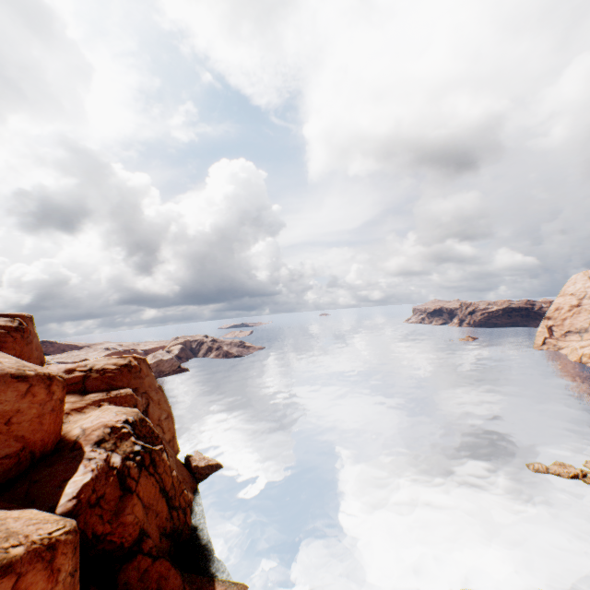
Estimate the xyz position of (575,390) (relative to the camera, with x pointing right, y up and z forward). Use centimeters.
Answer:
(6512, -2214, 6844)

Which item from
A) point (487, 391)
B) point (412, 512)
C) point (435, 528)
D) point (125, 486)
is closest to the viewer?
point (125, 486)

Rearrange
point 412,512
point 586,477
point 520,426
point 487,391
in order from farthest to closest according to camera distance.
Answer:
point 487,391 > point 520,426 > point 586,477 > point 412,512

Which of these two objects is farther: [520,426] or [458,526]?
[520,426]

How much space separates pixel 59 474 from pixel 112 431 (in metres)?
5.40

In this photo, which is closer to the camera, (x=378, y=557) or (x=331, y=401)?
(x=378, y=557)

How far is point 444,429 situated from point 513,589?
31.2 metres

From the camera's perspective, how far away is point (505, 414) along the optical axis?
59469 millimetres

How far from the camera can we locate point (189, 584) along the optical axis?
2641 centimetres

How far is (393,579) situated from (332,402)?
4681 centimetres

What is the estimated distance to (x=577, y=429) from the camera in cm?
5144

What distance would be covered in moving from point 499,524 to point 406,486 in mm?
10768

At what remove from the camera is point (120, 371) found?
4784 cm

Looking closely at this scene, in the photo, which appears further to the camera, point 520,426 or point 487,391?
point 487,391

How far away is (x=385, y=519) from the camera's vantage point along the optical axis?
3506cm

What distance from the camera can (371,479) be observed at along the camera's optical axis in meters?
42.7

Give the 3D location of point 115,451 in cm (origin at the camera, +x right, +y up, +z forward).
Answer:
(-1750, -1525, 2880)

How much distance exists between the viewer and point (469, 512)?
115 feet

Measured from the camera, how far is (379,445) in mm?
51812

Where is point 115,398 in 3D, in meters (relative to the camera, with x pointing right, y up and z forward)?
(-26.53, -15.35, 43.66)

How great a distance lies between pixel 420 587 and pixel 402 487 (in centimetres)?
1412

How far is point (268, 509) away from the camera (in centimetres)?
3853

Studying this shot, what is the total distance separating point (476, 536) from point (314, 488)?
1961 cm
